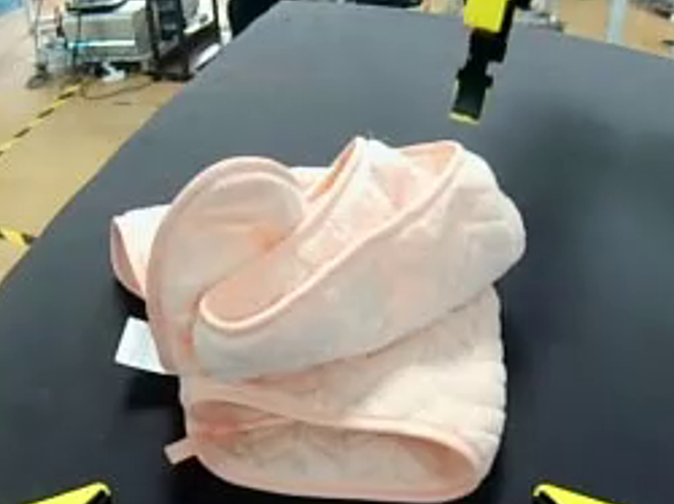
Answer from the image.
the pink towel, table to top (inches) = 4.7
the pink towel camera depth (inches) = 9.4
